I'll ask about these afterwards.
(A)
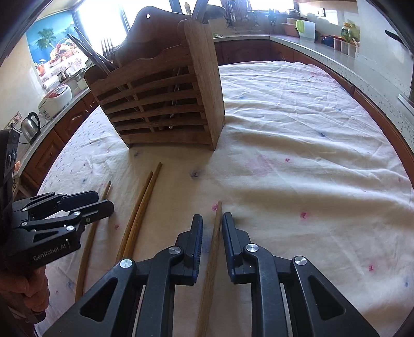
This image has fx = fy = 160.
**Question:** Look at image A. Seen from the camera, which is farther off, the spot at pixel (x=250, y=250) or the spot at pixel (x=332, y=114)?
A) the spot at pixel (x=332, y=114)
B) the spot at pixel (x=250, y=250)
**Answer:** A

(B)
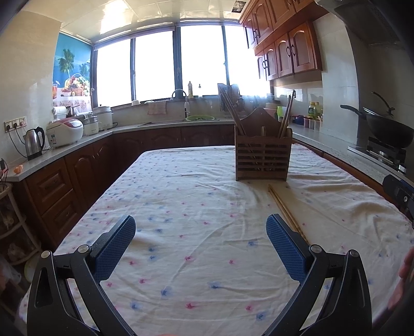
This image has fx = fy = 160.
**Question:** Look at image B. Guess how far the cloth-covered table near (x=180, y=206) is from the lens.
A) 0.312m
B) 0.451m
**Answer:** A

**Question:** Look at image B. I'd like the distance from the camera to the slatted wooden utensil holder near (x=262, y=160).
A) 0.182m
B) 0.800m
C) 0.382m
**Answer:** C

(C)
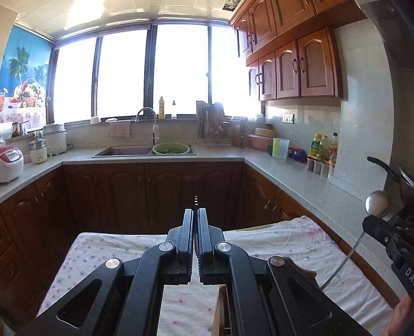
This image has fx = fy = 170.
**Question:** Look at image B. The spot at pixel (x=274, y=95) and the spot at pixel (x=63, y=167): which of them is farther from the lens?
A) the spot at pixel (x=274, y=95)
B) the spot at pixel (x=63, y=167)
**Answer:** A

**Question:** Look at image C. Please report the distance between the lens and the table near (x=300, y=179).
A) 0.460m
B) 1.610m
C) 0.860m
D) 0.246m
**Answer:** C

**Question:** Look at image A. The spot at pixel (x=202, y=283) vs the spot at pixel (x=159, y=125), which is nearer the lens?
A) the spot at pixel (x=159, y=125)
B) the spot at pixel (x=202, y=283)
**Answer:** B

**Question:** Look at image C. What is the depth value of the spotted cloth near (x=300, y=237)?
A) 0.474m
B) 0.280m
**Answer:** A

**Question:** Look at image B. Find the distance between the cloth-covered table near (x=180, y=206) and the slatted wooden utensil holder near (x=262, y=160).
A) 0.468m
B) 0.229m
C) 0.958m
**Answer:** B

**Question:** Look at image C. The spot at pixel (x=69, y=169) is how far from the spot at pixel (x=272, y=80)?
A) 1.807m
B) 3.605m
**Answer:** A

